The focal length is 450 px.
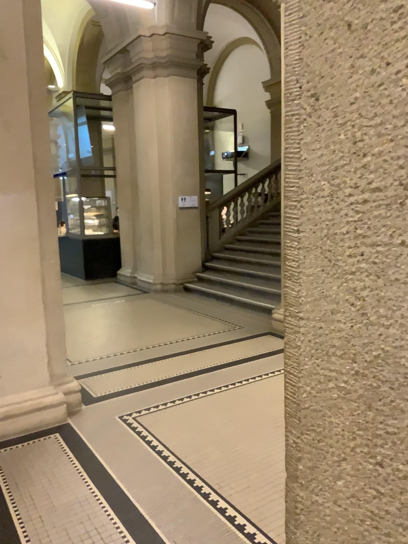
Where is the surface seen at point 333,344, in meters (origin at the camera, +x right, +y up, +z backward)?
(0.11, -0.06, -0.37)

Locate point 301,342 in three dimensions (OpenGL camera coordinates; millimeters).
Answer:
(86, -66, -395)

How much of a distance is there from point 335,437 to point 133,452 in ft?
9.54

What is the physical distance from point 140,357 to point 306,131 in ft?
15.2

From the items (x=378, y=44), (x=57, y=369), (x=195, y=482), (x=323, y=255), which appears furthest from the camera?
(x=57, y=369)

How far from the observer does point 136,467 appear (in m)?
2.84

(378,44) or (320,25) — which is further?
(320,25)

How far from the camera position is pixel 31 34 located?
3.27 meters

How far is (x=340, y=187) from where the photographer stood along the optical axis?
0.35m

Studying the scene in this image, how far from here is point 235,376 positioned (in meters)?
4.30

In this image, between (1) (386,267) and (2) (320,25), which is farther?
(2) (320,25)

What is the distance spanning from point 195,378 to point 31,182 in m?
2.26

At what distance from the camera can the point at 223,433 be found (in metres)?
3.24

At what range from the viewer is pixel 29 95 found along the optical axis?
321cm

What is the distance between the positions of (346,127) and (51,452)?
3.23 metres

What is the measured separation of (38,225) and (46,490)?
179 centimetres

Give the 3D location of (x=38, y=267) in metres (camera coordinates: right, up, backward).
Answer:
(-1.24, -0.01, -3.42)

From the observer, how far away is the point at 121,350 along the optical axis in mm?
4980

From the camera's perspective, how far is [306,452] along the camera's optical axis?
406 millimetres

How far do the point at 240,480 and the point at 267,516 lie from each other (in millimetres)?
349

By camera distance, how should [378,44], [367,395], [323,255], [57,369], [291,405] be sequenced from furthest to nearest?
1. [57,369]
2. [291,405]
3. [323,255]
4. [367,395]
5. [378,44]

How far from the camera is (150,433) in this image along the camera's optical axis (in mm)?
3264

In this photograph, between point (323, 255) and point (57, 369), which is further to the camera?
point (57, 369)
